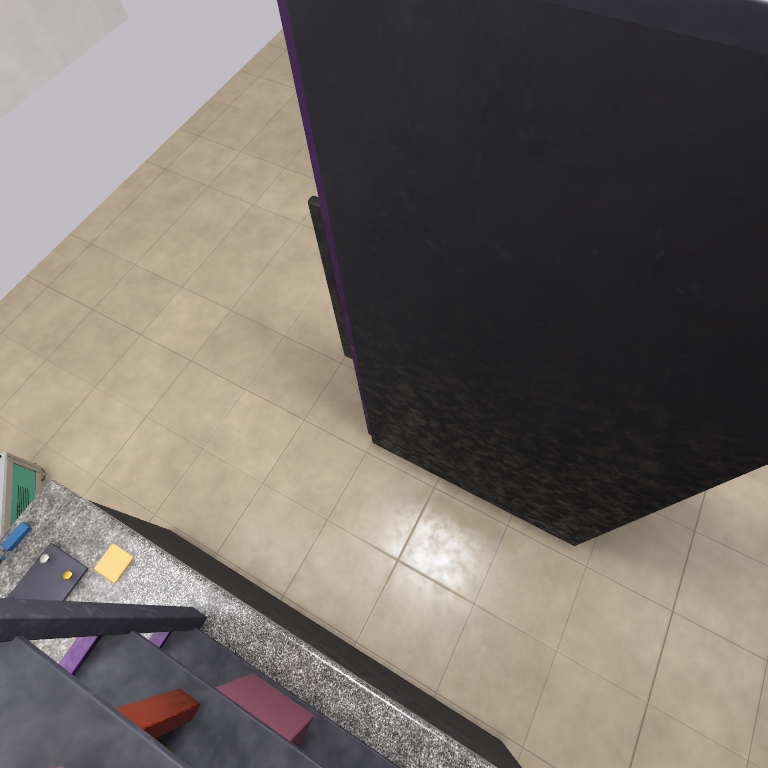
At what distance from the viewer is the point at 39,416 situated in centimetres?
276.2

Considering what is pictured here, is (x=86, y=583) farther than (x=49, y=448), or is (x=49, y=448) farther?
(x=49, y=448)

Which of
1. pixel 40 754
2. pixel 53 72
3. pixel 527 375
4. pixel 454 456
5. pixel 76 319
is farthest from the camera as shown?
pixel 53 72

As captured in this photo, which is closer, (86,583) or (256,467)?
(86,583)

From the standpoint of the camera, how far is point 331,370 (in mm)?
2809

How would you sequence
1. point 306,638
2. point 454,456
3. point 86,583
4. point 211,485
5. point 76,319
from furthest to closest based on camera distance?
point 76,319 > point 211,485 > point 454,456 > point 306,638 > point 86,583

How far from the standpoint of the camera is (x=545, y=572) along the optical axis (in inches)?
90.28

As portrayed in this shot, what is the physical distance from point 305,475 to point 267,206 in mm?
1959

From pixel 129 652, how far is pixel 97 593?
54.0 cm

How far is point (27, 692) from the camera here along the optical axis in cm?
71.2

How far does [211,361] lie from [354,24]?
2.401 meters

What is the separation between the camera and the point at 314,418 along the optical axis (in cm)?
268.4

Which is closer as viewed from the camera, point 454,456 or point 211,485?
point 454,456

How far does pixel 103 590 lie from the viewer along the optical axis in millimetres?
1475

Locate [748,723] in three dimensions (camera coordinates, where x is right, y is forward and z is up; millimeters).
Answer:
(1510, 2010, -1406)

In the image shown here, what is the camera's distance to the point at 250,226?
331.8cm

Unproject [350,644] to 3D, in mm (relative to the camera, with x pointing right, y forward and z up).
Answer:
(-152, 2198, -1180)

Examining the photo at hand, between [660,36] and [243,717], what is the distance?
4.254 feet

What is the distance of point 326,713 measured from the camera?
1.314 m

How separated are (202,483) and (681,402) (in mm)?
2245

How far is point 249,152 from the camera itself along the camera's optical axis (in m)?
3.639

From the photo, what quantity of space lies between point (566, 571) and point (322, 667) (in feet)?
4.571

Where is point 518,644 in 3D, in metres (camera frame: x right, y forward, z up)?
(0.601, 2.169, -1.164)
